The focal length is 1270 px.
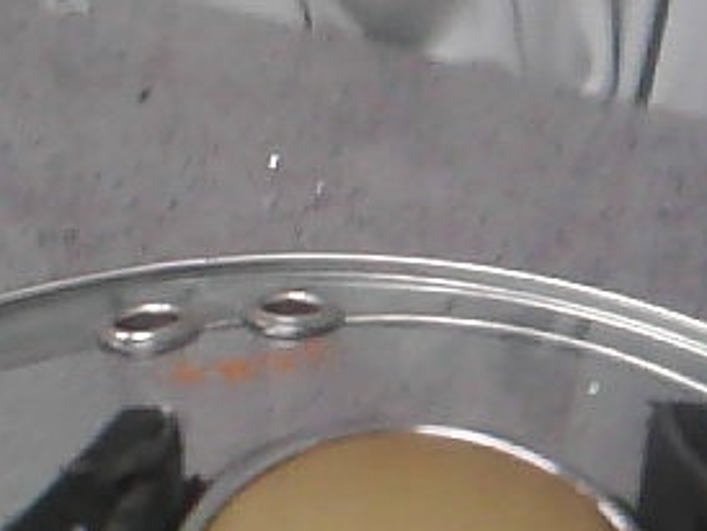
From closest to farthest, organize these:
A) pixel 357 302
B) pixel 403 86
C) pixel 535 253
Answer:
pixel 357 302 → pixel 535 253 → pixel 403 86

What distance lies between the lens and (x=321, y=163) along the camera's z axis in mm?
502

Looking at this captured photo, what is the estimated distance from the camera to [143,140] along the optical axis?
20.00 inches

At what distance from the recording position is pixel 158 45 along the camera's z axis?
0.57m

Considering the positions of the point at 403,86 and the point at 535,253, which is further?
the point at 403,86

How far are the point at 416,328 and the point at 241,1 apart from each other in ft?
1.29

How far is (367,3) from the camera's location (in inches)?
22.14

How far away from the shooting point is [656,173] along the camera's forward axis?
1.669 feet

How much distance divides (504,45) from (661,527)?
18.89 inches

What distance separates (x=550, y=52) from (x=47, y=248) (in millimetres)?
237

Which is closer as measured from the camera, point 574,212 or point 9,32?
point 574,212

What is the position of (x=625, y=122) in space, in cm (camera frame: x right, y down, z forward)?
(11.7, -6.1, 53.9)

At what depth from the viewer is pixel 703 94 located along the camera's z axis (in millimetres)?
535

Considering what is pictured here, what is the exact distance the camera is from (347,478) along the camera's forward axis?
0.10 m

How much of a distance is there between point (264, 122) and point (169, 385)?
1.038 feet

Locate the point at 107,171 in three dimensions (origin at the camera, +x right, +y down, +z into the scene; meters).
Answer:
(-0.094, -0.036, 0.490)

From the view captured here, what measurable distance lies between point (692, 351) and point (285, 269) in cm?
7.3

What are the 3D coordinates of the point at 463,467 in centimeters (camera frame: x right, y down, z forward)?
(0.8, 1.5, 9.6)

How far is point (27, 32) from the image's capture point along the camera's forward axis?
567 mm

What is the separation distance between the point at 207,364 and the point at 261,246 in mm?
242

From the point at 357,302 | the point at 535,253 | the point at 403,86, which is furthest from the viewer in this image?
the point at 403,86

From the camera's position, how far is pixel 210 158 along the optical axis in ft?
1.64
